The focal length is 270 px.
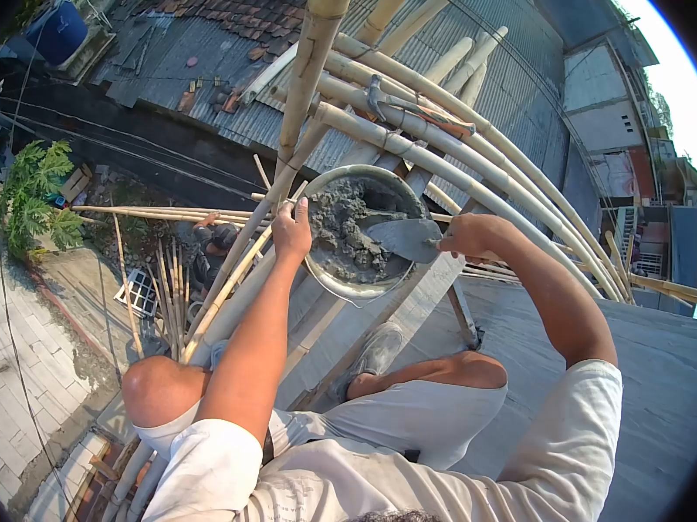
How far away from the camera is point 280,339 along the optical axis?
1.135ft

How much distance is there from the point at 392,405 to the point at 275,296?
25.1 centimetres

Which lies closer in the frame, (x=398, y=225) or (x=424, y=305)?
(x=398, y=225)

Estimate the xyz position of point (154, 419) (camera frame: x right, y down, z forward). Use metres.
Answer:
(-0.210, 0.174, 0.196)

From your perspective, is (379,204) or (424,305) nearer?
(379,204)

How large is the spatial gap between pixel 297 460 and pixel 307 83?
0.649m

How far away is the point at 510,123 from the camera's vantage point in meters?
4.790

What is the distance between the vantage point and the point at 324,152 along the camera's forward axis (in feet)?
12.025

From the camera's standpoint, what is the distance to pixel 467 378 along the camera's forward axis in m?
0.317

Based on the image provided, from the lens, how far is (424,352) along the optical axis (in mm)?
1103

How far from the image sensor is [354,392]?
1.966 feet

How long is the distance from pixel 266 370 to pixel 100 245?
21.967 ft

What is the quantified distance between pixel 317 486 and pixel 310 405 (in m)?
0.531

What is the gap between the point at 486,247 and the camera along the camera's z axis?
344 mm

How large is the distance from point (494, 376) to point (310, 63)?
58.6 centimetres

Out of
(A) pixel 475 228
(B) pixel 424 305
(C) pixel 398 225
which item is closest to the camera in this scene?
(A) pixel 475 228

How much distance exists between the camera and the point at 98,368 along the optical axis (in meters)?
1.853

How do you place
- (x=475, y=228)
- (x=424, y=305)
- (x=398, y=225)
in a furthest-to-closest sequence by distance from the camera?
(x=424, y=305) > (x=398, y=225) > (x=475, y=228)

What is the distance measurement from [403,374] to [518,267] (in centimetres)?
26.3

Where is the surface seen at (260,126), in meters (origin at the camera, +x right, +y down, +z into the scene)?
(-1.217, -1.912, 3.310)

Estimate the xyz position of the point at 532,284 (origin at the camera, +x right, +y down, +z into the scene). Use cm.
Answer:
(24.2, 2.9, 29.2)

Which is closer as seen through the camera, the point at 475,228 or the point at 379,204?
the point at 475,228

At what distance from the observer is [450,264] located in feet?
2.571
